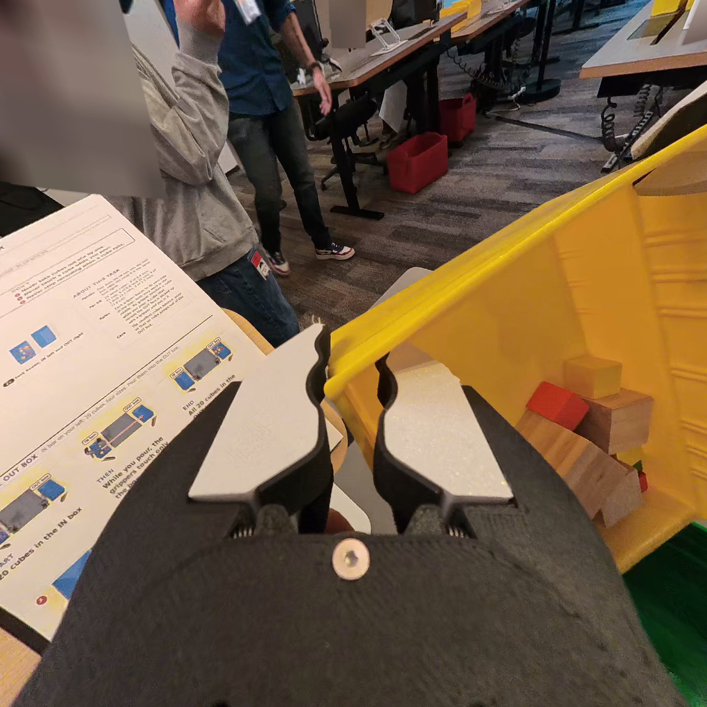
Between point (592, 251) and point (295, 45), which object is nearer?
point (592, 251)

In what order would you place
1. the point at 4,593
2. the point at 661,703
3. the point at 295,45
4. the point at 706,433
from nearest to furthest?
1. the point at 661,703
2. the point at 706,433
3. the point at 4,593
4. the point at 295,45

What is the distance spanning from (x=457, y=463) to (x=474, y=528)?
0.047 ft

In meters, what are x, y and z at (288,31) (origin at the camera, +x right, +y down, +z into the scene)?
(-0.304, -1.506, 1.389)

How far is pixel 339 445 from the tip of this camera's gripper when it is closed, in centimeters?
22.6

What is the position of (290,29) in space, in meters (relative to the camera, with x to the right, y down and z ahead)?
(-0.294, -1.508, 1.380)

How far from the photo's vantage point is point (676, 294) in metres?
0.176

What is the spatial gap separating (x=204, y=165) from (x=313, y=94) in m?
1.649

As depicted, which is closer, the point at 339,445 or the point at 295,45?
the point at 339,445

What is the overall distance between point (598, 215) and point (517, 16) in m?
3.786

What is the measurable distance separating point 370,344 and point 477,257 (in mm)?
74

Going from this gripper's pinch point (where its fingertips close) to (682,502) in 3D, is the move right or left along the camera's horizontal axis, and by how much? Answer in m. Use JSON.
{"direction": "right", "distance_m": 0.252}

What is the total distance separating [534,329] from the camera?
0.741 feet

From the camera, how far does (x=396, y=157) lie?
2325 mm

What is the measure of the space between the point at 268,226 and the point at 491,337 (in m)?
1.981

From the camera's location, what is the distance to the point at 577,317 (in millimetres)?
231

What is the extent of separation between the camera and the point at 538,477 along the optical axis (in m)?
0.066

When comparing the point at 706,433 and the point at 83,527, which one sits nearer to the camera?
the point at 706,433

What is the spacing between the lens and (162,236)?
0.774 meters

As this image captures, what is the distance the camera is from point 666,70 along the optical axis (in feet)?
3.177

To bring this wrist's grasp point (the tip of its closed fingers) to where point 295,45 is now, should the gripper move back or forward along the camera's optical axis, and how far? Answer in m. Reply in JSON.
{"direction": "forward", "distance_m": 1.301}

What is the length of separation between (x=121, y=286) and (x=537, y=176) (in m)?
2.691

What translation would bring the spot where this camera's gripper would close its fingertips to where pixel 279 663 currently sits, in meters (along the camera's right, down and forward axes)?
(-0.010, 0.051, -0.104)

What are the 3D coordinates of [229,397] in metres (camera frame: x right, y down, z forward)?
(-0.036, 0.013, 0.087)

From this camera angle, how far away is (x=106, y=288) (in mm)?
305

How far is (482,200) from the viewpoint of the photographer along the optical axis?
2132 millimetres

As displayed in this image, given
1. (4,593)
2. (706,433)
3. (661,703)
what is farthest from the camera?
(4,593)
